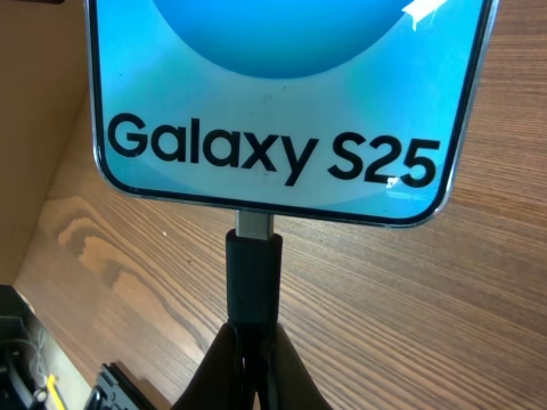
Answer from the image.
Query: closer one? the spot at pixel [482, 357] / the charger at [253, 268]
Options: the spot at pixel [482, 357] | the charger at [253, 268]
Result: the charger at [253, 268]
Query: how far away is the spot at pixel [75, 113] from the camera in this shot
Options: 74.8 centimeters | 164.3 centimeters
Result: 74.8 centimeters
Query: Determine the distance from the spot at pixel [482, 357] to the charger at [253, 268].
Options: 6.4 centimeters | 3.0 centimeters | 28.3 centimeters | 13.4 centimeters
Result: 28.3 centimeters
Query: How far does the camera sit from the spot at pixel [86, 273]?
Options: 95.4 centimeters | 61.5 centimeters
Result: 61.5 centimeters
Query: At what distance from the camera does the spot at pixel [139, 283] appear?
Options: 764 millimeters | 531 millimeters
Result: 531 millimeters
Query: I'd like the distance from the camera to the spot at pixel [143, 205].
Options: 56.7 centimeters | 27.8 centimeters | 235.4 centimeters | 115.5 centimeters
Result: 56.7 centimeters
